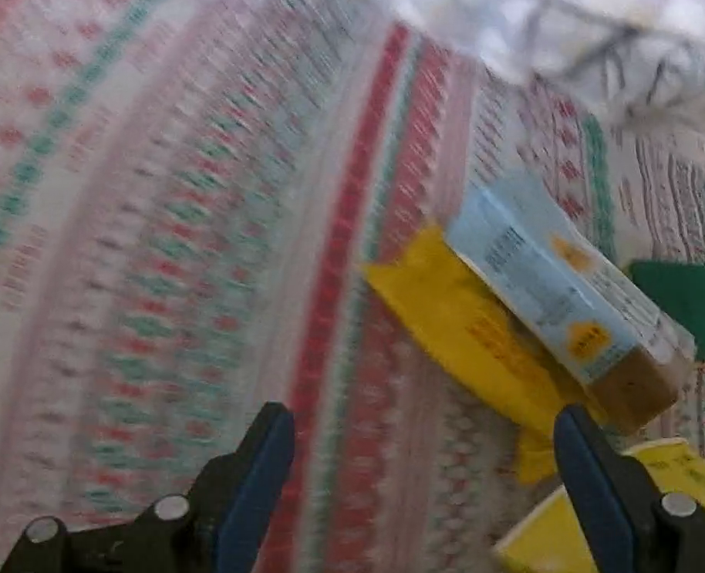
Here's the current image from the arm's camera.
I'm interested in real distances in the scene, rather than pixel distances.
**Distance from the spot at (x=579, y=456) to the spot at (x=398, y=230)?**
15.1 centimeters

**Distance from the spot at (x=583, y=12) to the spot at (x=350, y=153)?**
14.5 centimeters

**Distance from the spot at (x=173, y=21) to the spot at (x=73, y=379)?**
20.8 centimeters

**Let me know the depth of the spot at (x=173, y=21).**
24.0 centimeters

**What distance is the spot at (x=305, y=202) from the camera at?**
21.7 centimeters

